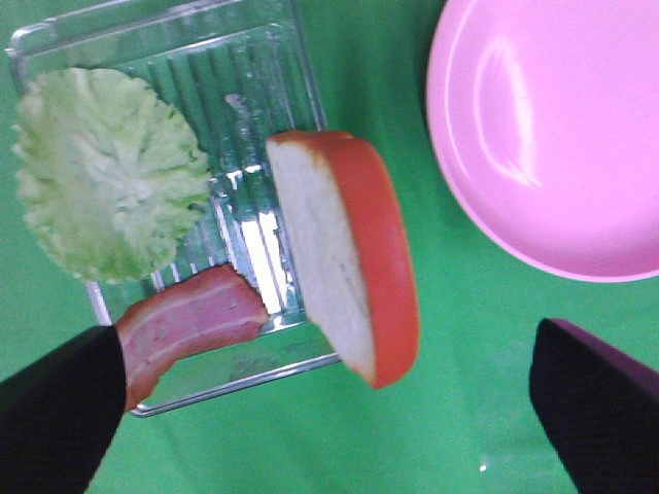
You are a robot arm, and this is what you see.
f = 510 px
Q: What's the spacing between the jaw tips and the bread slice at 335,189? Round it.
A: The bread slice at 335,189 is 7cm away.
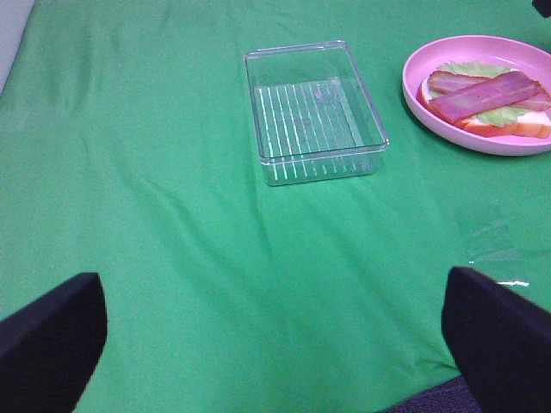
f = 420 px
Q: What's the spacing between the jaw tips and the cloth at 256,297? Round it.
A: The cloth at 256,297 is 27cm away.
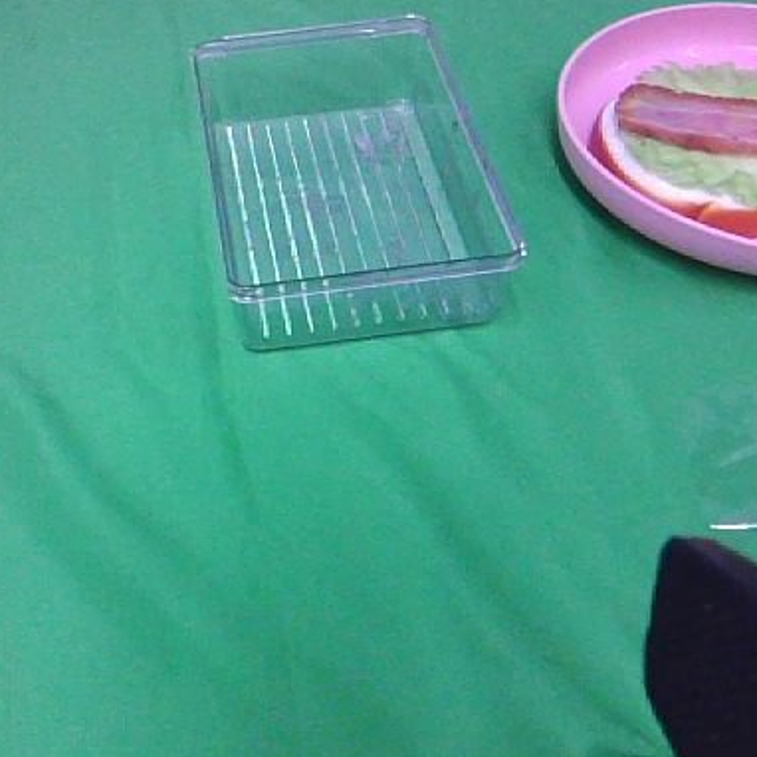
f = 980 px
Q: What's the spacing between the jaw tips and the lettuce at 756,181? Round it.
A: The lettuce at 756,181 is 45cm away.
